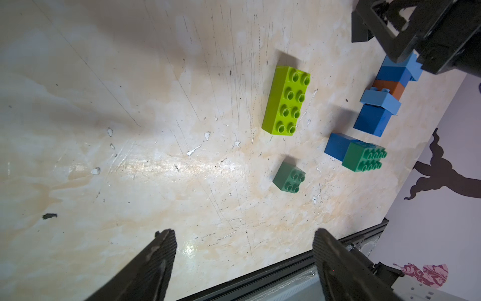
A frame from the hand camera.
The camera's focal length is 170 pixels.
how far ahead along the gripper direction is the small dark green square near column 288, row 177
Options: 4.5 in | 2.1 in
4.5 in
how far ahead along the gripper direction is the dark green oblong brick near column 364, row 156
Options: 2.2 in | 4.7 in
4.7 in
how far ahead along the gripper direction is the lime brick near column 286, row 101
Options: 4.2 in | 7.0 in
4.2 in
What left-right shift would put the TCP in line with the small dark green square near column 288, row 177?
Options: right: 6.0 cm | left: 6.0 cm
right: 6.0 cm
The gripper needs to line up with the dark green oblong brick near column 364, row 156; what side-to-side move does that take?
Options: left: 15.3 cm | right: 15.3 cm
right: 15.3 cm
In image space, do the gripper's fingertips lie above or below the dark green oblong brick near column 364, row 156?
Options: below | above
below
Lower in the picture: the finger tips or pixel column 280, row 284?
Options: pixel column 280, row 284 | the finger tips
pixel column 280, row 284
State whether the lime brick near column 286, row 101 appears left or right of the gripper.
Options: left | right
right
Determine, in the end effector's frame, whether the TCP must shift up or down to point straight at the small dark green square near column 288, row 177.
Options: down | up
down
